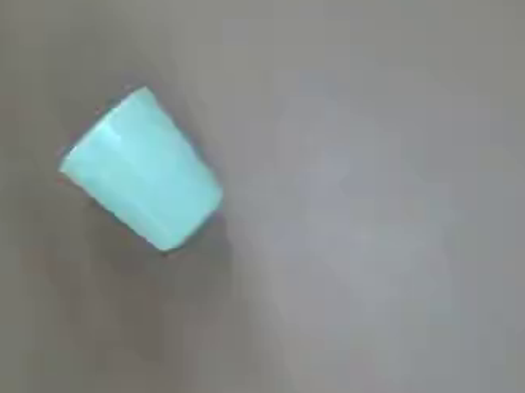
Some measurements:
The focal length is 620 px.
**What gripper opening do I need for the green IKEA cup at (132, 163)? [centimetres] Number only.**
8.5

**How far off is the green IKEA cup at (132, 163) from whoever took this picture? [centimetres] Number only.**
36.0

